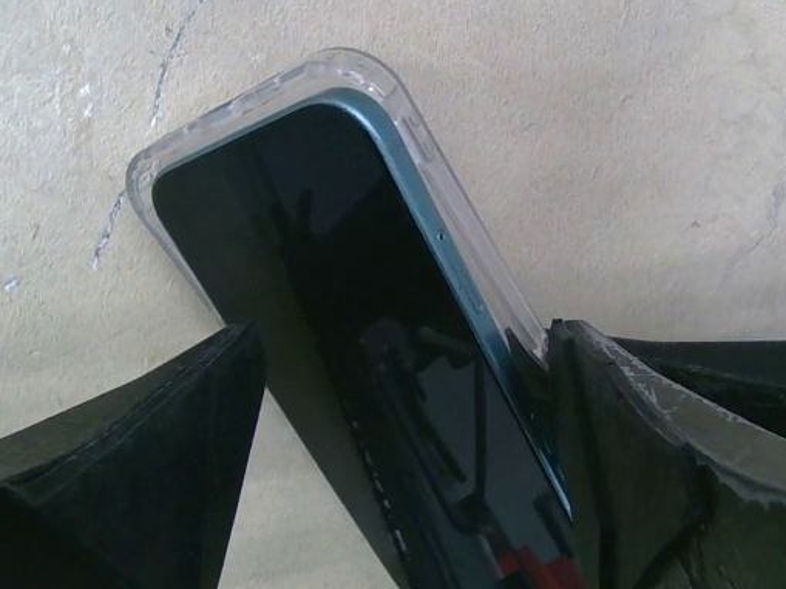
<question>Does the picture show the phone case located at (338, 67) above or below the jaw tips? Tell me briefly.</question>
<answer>In the picture, the phone case located at (338, 67) is above the jaw tips.</answer>
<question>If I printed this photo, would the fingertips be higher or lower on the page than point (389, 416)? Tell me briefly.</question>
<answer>In the photo, the fingertips appear higher than point (389, 416).</answer>
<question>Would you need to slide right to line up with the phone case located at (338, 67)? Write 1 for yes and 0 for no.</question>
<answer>0</answer>
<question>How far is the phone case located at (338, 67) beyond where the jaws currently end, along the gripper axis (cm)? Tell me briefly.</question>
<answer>Roughly 6.9cm ahead of the tips.</answer>
